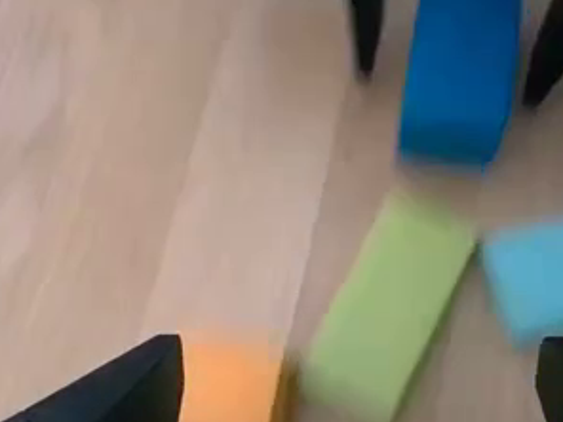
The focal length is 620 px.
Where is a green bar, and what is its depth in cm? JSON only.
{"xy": [394, 297], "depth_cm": 17.2}
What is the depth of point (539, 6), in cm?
20.6
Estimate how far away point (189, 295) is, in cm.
19.4
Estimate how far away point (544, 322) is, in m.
0.165
